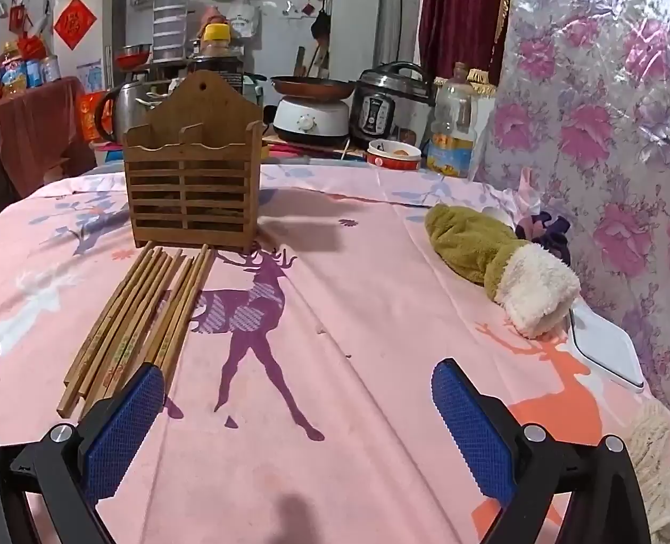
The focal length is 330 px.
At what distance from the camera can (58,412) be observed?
0.138 m

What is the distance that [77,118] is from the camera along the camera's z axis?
1442 mm

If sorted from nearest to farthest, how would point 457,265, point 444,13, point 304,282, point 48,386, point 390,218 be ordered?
point 48,386
point 304,282
point 457,265
point 390,218
point 444,13

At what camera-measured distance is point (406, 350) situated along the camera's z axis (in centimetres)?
24.2

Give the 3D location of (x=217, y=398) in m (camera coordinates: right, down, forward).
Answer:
(-0.072, 0.080, 0.185)

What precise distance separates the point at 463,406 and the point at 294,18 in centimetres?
256.6

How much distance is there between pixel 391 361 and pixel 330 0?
95.51 inches

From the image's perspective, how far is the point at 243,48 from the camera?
6.203ft

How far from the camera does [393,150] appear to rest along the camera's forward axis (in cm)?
71.1

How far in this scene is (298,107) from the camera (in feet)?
2.737

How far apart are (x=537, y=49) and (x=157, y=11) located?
2168 mm

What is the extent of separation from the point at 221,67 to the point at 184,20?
199.8 centimetres

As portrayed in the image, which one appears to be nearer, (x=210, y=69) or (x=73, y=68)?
(x=210, y=69)

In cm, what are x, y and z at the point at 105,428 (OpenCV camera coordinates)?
(-5.5, 4.0, 5.9)

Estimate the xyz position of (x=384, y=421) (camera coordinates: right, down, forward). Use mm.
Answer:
(32, 91, 185)

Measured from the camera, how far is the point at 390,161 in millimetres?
642

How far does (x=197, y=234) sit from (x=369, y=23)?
7.231 ft

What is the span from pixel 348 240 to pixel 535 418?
0.279m

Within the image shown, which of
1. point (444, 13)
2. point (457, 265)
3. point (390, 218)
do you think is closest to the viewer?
point (457, 265)

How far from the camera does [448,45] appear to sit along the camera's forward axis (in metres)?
0.810

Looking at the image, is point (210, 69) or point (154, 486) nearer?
point (154, 486)

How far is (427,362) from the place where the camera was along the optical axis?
233mm

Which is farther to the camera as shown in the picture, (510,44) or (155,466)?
(510,44)
